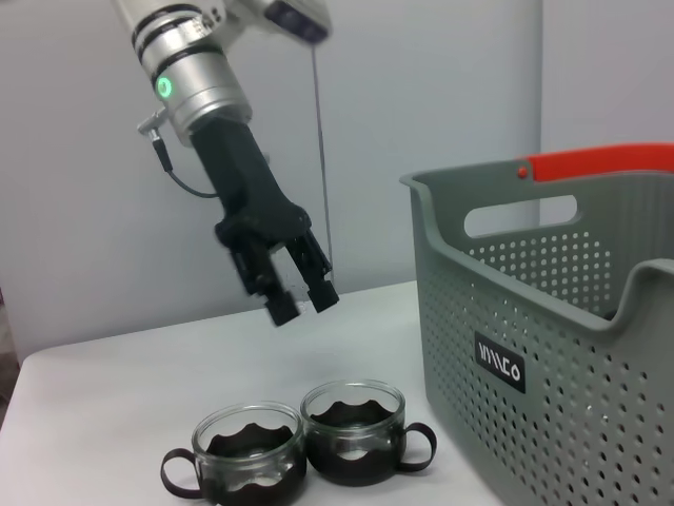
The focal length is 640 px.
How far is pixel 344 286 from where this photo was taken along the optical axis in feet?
2.930

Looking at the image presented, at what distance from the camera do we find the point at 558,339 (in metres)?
0.315

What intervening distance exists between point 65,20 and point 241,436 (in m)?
0.506

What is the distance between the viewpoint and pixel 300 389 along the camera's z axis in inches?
23.49

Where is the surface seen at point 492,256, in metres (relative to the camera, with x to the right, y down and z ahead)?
(0.133, 0.001, 0.571)

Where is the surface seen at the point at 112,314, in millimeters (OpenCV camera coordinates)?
(-289, 74, 802)

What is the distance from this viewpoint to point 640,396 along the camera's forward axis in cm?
27.5

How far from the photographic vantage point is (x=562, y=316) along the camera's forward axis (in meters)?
0.299

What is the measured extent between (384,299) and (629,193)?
334 millimetres

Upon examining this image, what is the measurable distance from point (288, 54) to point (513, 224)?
40.2 cm

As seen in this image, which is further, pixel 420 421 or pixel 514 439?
pixel 420 421

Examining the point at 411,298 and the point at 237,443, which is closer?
the point at 237,443

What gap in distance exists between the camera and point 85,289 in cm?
78.3

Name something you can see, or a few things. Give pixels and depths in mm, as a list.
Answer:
- grey perforated storage bin (548, 317): 317 mm

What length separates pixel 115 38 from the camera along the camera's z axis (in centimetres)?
72.1

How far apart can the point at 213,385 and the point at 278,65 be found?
395mm

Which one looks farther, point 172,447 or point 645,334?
point 172,447

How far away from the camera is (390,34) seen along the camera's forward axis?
2.663 ft
